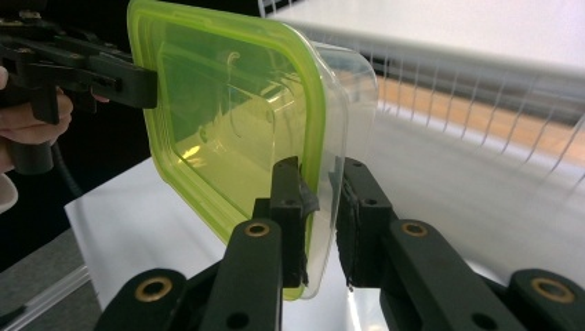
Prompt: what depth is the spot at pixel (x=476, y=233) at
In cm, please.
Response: Roughly 30.2 cm

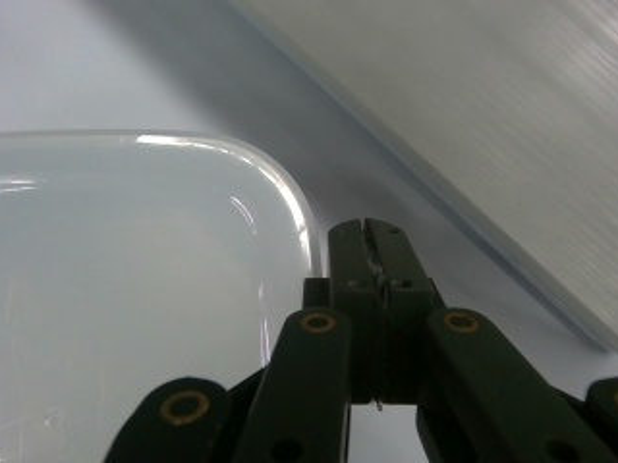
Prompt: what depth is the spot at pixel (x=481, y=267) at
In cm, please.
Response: Roughly 16.2 cm

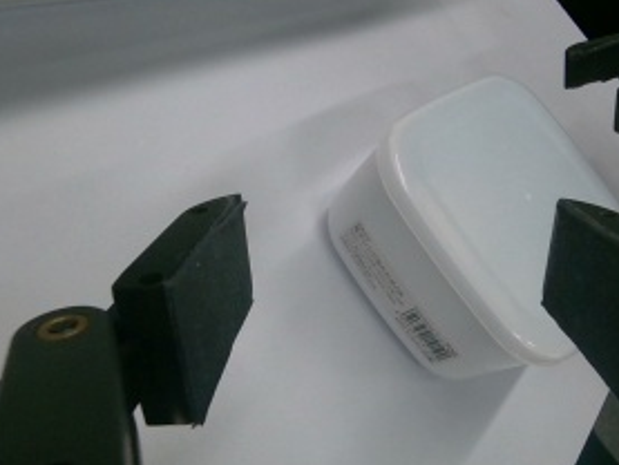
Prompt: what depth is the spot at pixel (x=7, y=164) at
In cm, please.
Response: Roughly 17.8 cm

